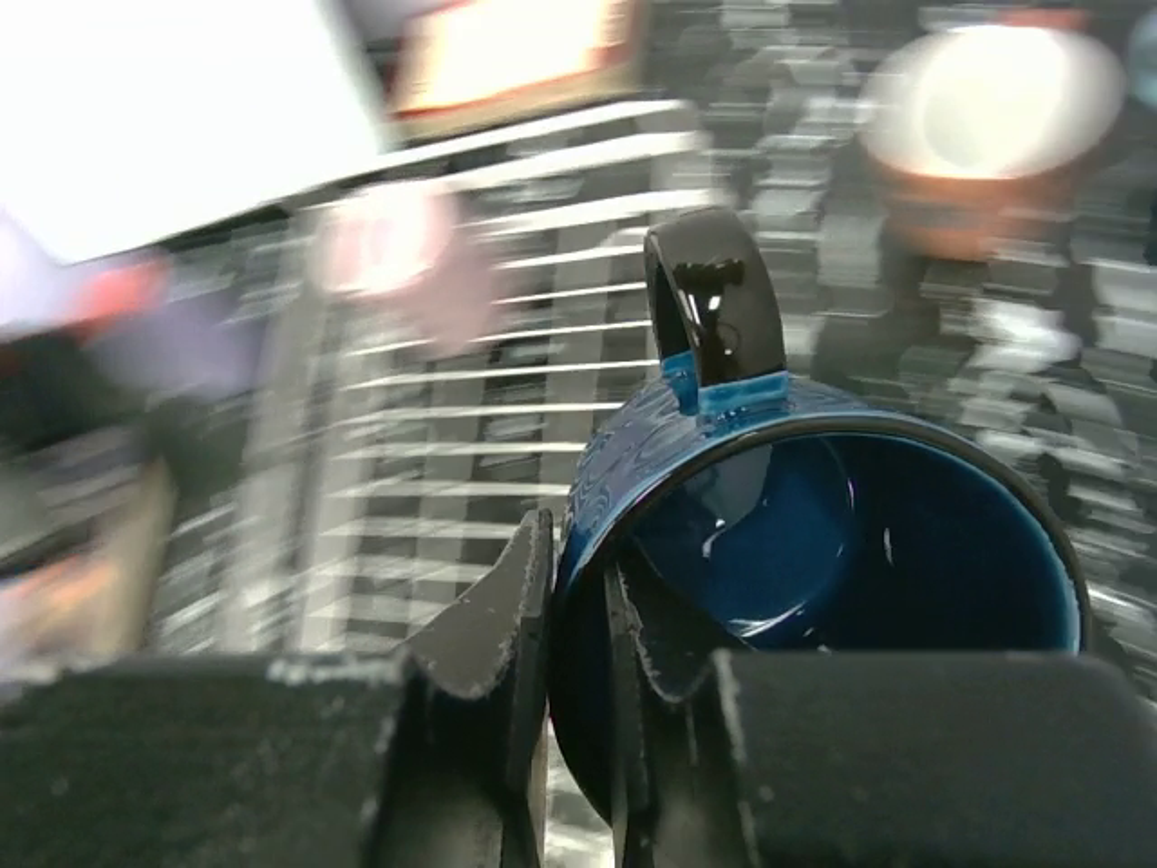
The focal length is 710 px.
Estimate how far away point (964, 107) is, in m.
0.330
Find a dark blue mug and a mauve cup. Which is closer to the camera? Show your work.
Dark blue mug: at (825, 523), depth ~ 16.6 cm
Mauve cup: at (400, 248), depth ~ 40.2 cm
Depths: 16.6 < 40.2
Closer to the camera: dark blue mug
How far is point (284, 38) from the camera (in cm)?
53.7
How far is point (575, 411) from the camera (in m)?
0.479
